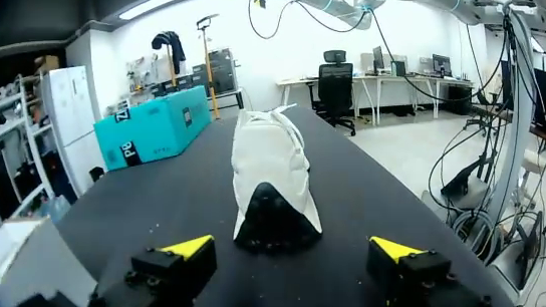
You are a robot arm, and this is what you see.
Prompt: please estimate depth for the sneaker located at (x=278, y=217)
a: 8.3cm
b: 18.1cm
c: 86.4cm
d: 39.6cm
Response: b: 18.1cm

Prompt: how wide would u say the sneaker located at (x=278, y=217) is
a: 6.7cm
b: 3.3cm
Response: a: 6.7cm

